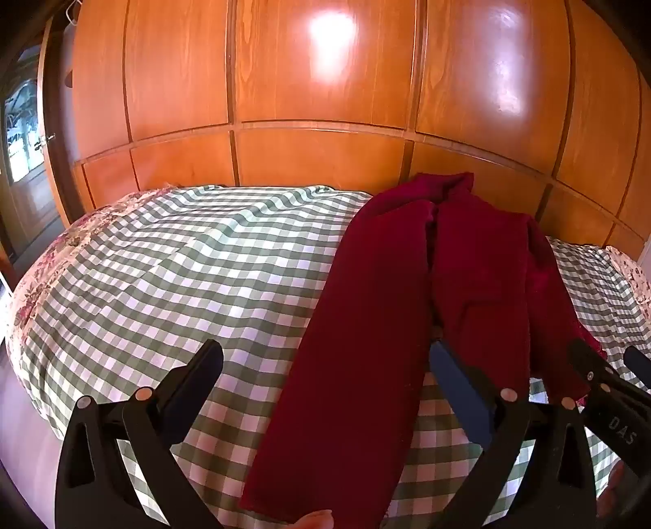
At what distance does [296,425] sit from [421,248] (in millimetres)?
272

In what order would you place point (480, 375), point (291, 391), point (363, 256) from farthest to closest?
1. point (363, 256)
2. point (291, 391)
3. point (480, 375)

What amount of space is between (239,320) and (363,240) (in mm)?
200

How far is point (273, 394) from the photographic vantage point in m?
0.20

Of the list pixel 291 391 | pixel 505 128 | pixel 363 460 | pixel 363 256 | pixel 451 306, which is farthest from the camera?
pixel 505 128

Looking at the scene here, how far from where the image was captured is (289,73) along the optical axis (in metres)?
0.42

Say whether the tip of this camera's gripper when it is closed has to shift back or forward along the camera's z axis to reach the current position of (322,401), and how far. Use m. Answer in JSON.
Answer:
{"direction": "forward", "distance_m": 0.051}

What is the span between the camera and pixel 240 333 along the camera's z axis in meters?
0.24

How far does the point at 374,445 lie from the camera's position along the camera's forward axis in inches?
5.82

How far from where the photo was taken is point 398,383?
7.53 inches

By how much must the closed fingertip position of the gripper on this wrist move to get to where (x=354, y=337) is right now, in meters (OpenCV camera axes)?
(0.031, 0.029, 0.103)

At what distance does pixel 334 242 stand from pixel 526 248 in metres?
0.32

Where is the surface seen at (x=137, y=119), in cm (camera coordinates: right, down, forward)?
(-57.3, -47.0, 49.5)

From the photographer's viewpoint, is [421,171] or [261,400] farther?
[421,171]

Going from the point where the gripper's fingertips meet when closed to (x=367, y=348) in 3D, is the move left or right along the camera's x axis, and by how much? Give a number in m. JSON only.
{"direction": "right", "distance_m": 0.042}

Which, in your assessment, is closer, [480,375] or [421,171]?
[480,375]

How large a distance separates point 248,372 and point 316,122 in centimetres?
51.5

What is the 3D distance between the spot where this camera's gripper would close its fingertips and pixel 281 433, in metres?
0.10

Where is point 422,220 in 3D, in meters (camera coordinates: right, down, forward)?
(0.159, -0.081, 0.368)

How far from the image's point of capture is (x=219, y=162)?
0.57m

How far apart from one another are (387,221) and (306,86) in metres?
0.36

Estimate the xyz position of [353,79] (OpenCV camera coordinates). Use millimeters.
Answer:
(66, -413, 418)

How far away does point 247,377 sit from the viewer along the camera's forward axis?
20.7 cm

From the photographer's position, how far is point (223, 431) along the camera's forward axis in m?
0.16

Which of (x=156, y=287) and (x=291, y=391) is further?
(x=156, y=287)

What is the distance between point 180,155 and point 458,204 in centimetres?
71.5

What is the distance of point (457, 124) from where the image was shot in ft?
1.39
